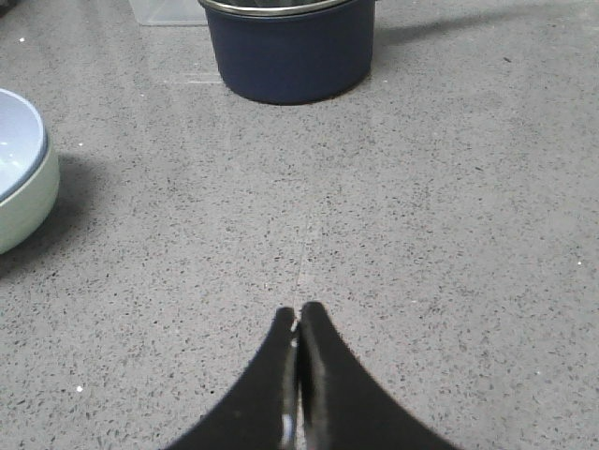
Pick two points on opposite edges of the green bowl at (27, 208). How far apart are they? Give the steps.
True span ≈ 9.6 cm
Edges: (30, 102), (30, 234)
Span in pixels = 234 − 102 = 132 px
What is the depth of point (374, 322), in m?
0.266
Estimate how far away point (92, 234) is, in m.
0.334
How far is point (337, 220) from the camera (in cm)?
32.5
